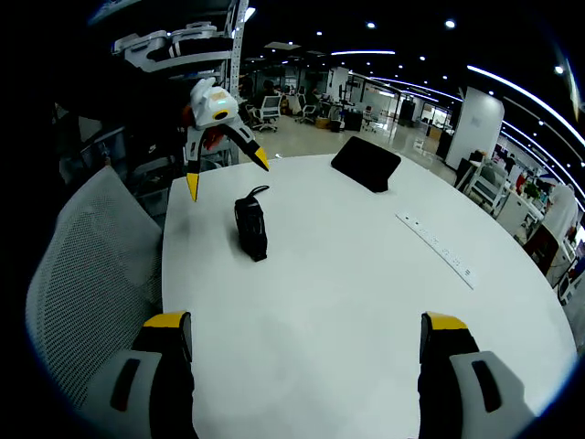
Distance from the spot at (210, 377) to the spot at (385, 250)?
[a] 0.40 m [b] 0.79 m
a
Work out how far the spot at (449, 166) is from the camera's viewpoint.
[a] 5.98 m [b] 3.88 m
b
Where along the depth axis is the spot at (396, 122), counting from the camera?
[a] 5.10 m [b] 2.88 m
a
How much is the distance from the spot at (449, 166) to the spot at (305, 144)?
[a] 1.08 m [b] 1.67 m [c] 3.95 m [d] 2.56 m
c
Who's closer to the camera, the spot at (154, 205) or the spot at (305, 144)?
[a] the spot at (305, 144) [b] the spot at (154, 205)
b
Which has the larger distance to the camera, the spot at (210, 377) or the spot at (340, 233)?
[a] the spot at (340, 233) [b] the spot at (210, 377)
a
Camera-to-spot at (385, 250) range?
[a] 0.19 m [b] 0.39 m
b
